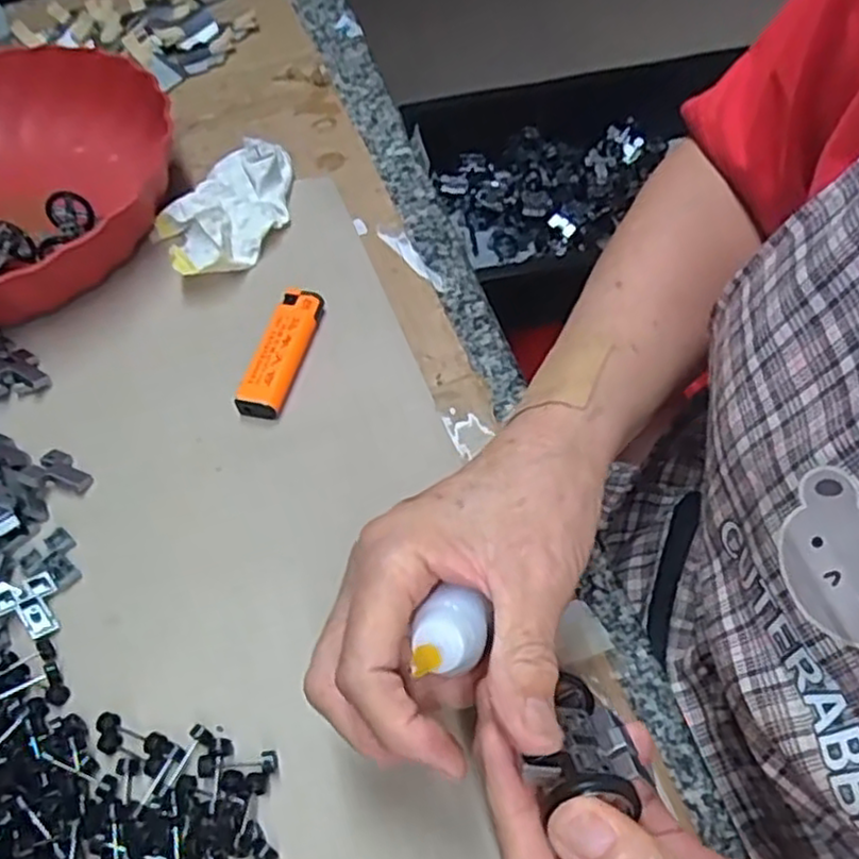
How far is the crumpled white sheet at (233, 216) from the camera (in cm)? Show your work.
Edges: (173, 267), (292, 164)
Real size ≈ 9.6 cm
Size in the image = √((292 − 173)² + (267 − 164)²) = 157 px
Focal length ≈ 740 px
Depth = focal length × real size ÷ size in the image = 740 × 9.6 ÷ 157 = 45.2 cm
